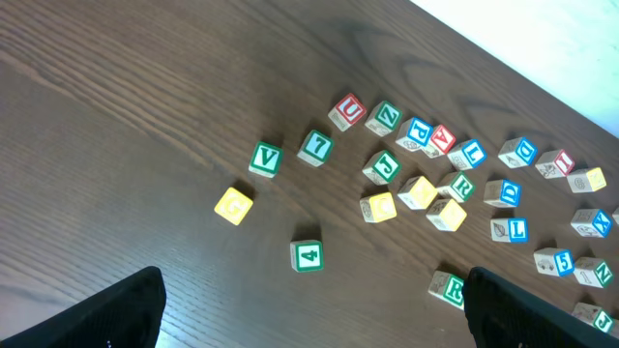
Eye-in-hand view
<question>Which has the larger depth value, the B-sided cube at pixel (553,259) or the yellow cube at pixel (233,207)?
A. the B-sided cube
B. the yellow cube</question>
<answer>A. the B-sided cube</answer>
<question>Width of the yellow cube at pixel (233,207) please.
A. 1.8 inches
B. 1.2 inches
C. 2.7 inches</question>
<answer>B. 1.2 inches</answer>
